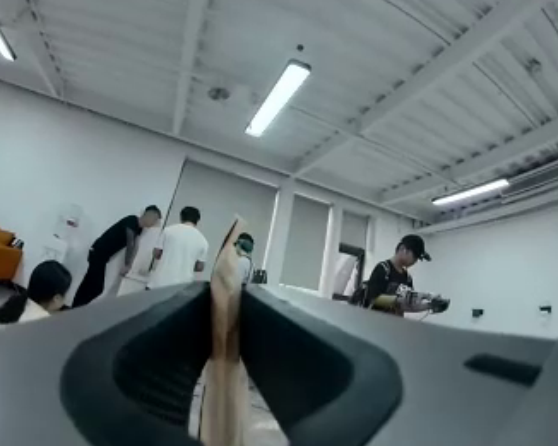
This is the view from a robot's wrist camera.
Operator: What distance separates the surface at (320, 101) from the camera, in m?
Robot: Roughly 2.459m from the viewpoint.
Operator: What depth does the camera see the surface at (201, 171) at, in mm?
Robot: Approximately 3568mm.
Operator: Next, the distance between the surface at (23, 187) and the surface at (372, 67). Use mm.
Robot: That's roughly 4200mm.
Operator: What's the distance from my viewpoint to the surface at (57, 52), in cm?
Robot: It's roughly 184.5cm from the lens.
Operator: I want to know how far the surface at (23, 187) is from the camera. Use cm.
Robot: Somewhere near 230.0cm.
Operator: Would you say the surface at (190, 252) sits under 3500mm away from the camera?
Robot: yes
